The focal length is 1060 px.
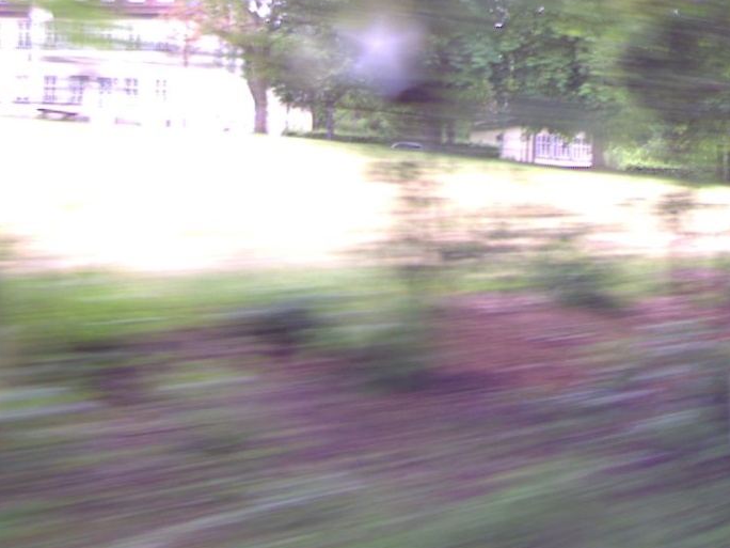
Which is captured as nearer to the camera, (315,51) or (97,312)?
(97,312)

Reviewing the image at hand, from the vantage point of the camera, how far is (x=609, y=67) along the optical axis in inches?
401

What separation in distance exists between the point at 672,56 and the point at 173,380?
17.9ft

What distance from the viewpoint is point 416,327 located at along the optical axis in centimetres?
675

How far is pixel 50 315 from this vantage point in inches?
254

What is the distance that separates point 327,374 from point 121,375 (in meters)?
1.16

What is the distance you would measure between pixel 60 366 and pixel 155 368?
20.6 inches

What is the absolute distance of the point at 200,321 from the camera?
7.30m

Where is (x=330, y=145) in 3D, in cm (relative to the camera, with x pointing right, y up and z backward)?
(-24, 91, -786)

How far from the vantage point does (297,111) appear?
303 inches

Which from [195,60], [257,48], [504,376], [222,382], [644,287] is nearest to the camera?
[195,60]

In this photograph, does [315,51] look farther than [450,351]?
Yes

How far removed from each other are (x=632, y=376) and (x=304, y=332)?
2195 millimetres

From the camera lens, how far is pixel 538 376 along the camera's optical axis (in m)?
6.80

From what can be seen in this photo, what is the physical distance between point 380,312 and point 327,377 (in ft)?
1.65

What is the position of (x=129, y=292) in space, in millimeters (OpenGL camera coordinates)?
(-1655, -118, -7855)

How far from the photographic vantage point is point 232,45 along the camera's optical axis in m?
6.63

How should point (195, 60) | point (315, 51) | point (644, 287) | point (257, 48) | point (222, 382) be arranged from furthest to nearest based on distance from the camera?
point (644, 287) > point (315, 51) > point (257, 48) > point (222, 382) > point (195, 60)

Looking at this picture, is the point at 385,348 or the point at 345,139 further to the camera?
the point at 345,139

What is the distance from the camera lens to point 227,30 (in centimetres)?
674

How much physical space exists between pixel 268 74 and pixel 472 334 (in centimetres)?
237

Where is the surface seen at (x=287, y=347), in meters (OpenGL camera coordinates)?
(-0.48, -0.45, -6.96)

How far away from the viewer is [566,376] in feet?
22.4
